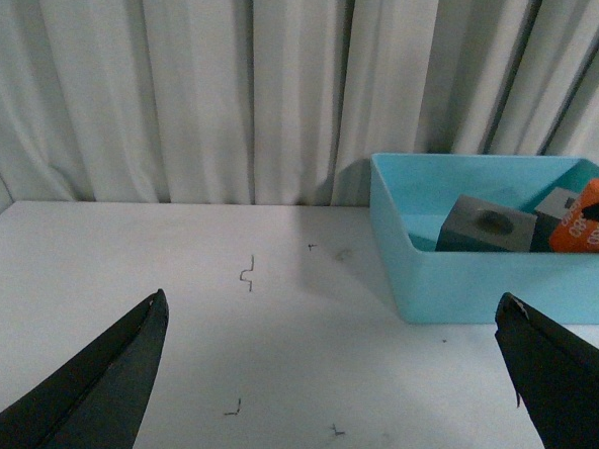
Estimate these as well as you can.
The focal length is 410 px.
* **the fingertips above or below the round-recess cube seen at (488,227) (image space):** below
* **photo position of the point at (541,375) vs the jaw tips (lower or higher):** lower
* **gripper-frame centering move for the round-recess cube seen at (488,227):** 9 inches right and 7 inches down
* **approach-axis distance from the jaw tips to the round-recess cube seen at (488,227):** 12 inches
